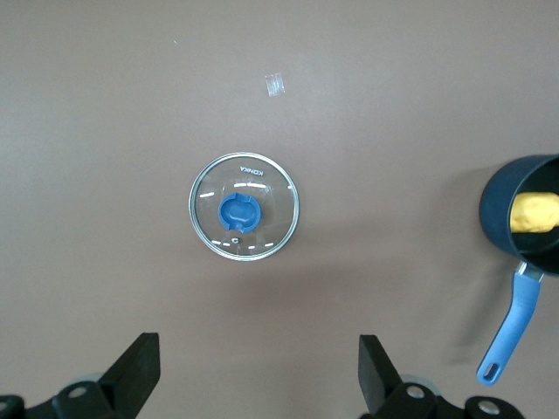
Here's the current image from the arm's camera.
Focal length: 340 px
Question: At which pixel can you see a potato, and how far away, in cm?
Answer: (534, 212), 47.5 centimetres

